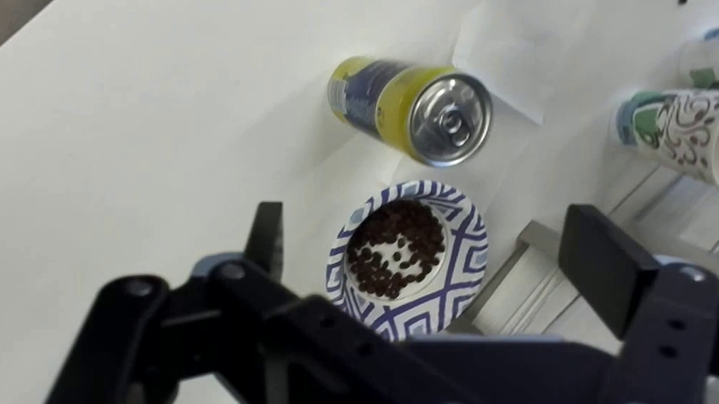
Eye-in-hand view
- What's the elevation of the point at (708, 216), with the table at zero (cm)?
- It's 6.1 cm up.
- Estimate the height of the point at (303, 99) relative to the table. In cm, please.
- It's 0.0 cm up.
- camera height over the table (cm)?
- It's 39.6 cm up.
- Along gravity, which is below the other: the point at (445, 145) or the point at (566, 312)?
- It's the point at (566, 312).
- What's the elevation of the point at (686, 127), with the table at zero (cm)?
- It's 8.4 cm up.
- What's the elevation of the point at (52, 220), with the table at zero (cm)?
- It's 0.0 cm up.
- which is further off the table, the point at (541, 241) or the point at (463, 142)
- The point at (463, 142) is higher.
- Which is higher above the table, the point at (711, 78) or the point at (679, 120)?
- The point at (679, 120) is higher.
